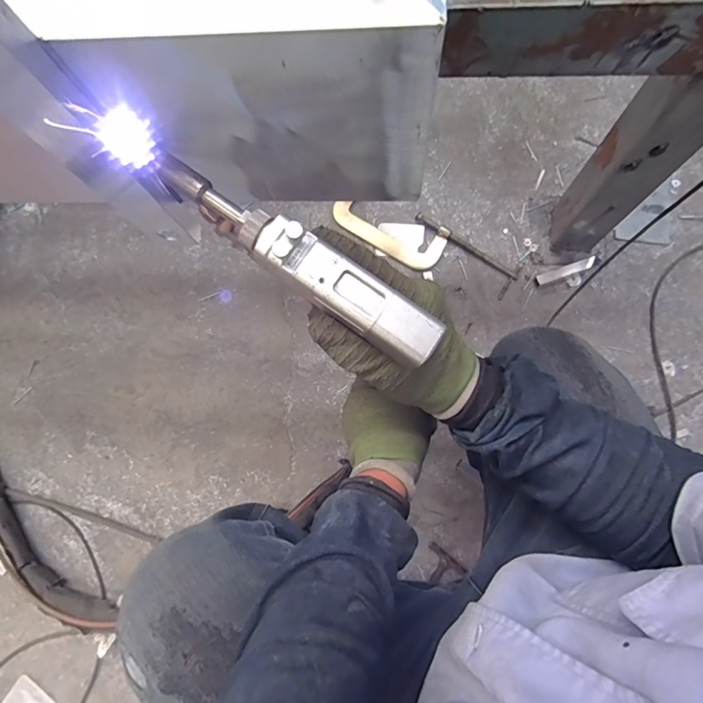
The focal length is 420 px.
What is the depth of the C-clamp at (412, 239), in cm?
85.8
